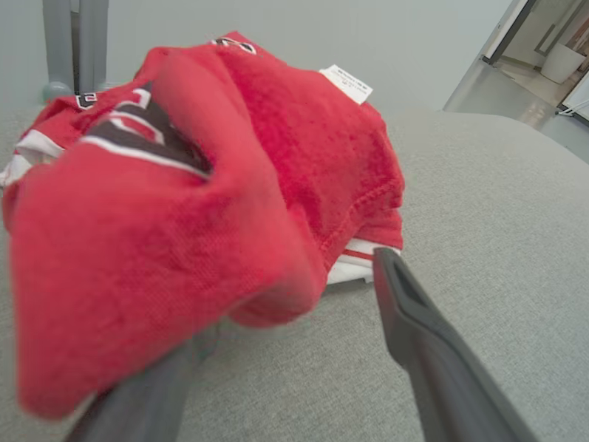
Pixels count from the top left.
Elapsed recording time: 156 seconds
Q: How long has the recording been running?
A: The recording has been running for 156 seconds.
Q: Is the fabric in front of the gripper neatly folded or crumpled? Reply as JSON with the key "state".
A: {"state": "crumpled"}
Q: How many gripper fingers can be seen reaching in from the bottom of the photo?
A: Two fingers
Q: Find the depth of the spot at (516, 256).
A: Approximately 34.7 centimetres.
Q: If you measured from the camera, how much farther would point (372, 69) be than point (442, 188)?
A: Approximately 47.5 centimetres.
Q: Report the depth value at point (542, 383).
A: About 24.8 centimetres.
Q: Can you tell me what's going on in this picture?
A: A gripper is reaching toward crumpled red fabric with black and white markings on a grey surface, with part of a room visible in the top right corner.
